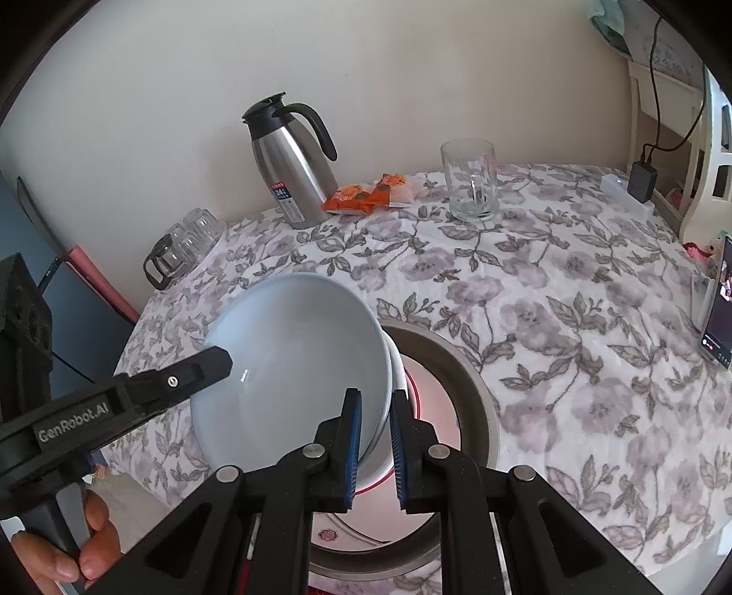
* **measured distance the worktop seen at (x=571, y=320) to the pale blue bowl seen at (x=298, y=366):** 28.6cm.
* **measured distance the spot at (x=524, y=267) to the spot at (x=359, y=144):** 43.3cm.
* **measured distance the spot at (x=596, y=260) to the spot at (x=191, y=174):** 93.1cm.
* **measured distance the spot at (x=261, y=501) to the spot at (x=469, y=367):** 18.9cm.
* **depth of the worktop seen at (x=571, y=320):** 25.8cm.
